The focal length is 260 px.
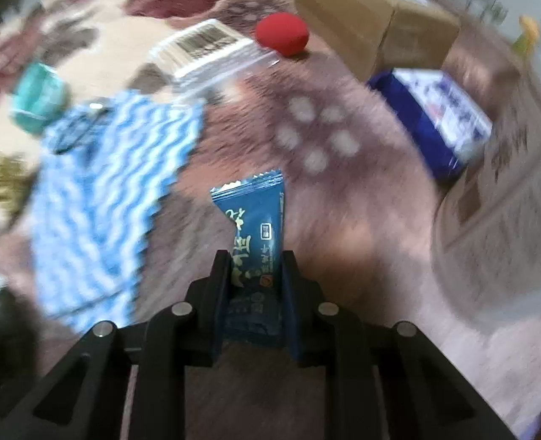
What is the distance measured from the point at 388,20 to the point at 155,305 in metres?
0.241

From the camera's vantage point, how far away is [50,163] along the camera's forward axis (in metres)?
0.149

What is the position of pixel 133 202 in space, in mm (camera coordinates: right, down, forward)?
(-83, -10, 144)

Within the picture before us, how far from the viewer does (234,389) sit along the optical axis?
0.112m

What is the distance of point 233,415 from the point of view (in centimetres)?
10.6

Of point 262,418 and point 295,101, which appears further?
point 295,101

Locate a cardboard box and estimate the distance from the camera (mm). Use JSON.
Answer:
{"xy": [366, 13], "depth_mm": 135}

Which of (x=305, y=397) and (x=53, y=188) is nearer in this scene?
(x=305, y=397)

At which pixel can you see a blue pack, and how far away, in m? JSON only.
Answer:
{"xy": [438, 115], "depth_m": 0.150}

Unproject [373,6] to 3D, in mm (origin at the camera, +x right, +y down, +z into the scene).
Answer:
(77, -147, 127)

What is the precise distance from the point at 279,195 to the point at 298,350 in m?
0.073

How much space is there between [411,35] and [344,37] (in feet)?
0.192

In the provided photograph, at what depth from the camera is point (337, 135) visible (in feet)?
0.514

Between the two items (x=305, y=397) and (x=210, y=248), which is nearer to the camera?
(x=305, y=397)

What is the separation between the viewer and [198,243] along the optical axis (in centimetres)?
14.2

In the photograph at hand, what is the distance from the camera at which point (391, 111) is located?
0.176 m

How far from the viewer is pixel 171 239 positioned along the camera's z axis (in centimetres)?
14.3

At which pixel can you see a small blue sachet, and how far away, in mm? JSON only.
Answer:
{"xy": [251, 216], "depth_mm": 120}

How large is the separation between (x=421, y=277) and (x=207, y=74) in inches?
7.87

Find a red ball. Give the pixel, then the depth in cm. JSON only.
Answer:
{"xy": [281, 34], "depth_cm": 16.1}

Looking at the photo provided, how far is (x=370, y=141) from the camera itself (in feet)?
0.527
